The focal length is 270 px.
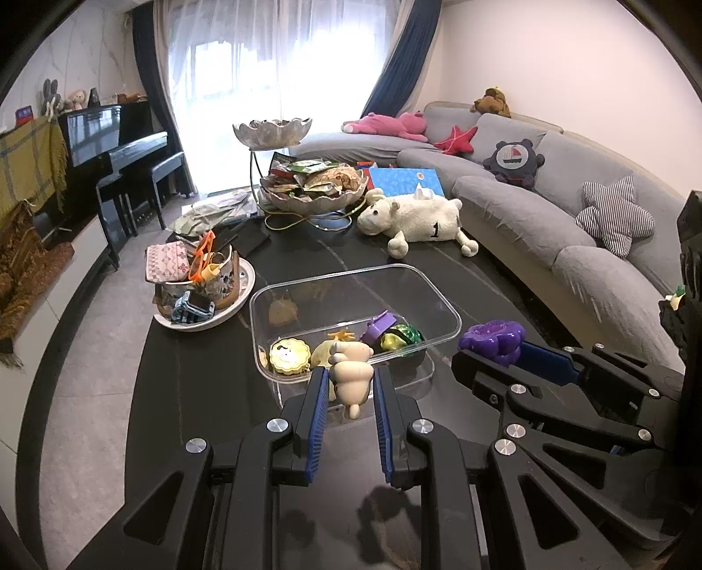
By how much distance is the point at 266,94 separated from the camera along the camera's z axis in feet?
6.17

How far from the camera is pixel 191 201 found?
203.9 cm

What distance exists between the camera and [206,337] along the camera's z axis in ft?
1.29

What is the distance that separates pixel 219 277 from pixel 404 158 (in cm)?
170.7

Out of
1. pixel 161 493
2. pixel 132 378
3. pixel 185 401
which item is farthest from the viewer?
pixel 132 378

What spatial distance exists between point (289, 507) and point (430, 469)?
0.25 m

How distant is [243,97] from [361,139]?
4.145ft

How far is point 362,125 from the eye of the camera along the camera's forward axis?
80.59 inches

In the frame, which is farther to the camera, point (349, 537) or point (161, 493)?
point (349, 537)

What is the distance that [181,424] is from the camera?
0.28m

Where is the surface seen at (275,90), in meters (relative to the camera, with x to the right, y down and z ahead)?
(-0.722, -2.025, 1.891)

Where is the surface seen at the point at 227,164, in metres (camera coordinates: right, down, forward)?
(-1.217, -1.378, 2.196)

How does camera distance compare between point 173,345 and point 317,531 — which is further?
point 173,345

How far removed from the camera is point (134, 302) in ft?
3.42

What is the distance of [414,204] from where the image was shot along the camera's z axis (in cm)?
60.1

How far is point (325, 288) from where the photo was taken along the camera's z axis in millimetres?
374

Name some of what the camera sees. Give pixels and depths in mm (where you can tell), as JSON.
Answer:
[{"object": "clear plastic box", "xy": [443, 303]}, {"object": "plush sheep", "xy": [417, 219], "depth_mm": 602}, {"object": "white plate", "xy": [237, 307], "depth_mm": 436}, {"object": "small cream figurine", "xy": [351, 377], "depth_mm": 113}]
